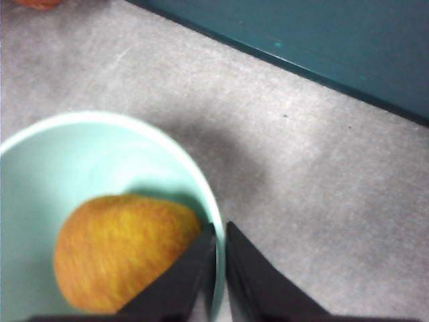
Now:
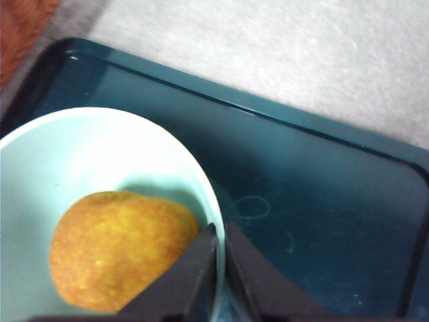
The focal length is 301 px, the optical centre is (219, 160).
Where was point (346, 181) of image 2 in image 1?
out of view
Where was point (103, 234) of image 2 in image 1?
moved
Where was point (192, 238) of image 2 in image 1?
moved
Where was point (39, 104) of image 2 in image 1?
out of view
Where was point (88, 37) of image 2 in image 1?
out of view
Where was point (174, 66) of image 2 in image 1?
out of view
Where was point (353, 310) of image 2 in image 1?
out of view
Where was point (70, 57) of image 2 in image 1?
out of view
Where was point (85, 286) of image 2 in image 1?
moved
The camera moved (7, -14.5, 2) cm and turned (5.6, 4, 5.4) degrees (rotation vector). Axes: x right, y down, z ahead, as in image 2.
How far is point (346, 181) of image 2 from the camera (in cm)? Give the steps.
Same point in image 1: out of view, so can't triangulate
Depth ≈ 16.6 cm
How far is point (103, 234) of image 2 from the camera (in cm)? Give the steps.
Same point in image 1: it moved, so can't triangulate
Depth ≈ 11.9 cm
